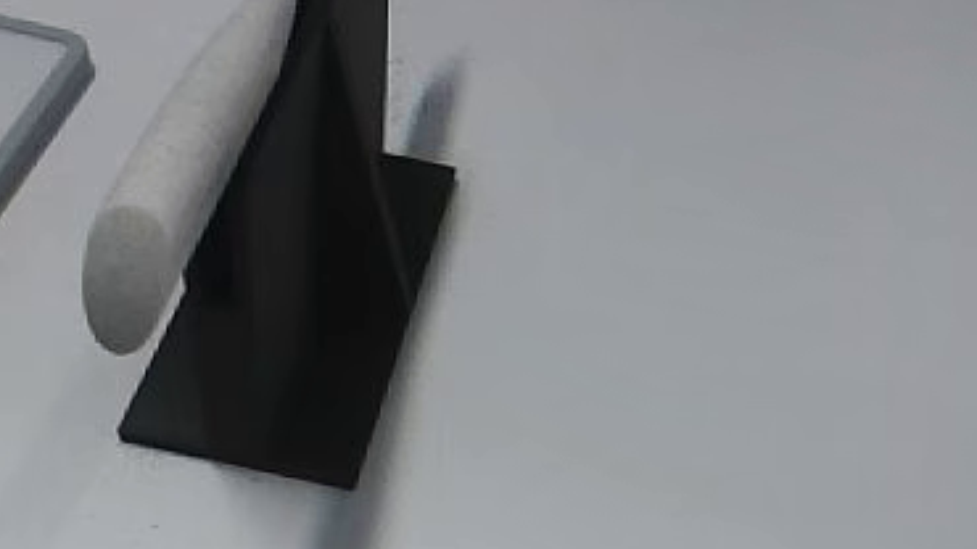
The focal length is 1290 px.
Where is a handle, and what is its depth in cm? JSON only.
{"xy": [194, 151], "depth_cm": 29.0}
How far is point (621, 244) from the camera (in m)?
0.49
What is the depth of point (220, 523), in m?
0.40
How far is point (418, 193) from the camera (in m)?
0.49
